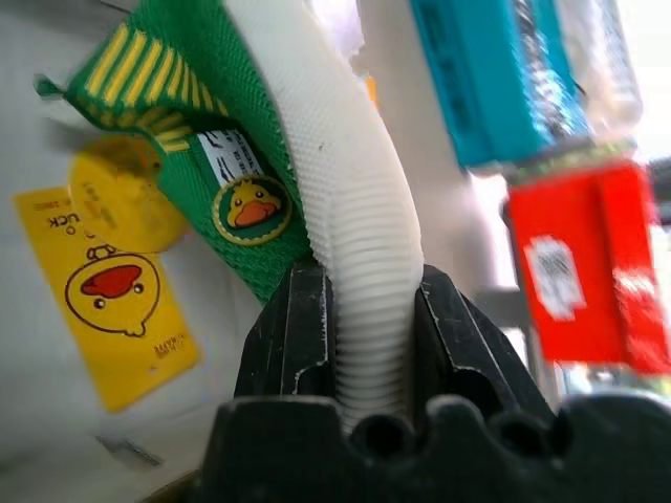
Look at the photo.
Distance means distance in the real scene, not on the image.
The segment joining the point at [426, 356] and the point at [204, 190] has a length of 7.4 centimeters.
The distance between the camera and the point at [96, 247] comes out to 12.7 centimeters.
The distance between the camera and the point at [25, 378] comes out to 11.0 centimeters.
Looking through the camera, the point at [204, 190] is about 11.2 centimeters away.
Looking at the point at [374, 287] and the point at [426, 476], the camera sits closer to the point at [426, 476].
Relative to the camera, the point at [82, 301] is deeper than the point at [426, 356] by 5.3 centimeters.
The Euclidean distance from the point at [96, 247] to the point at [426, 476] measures 11.7 centimeters.
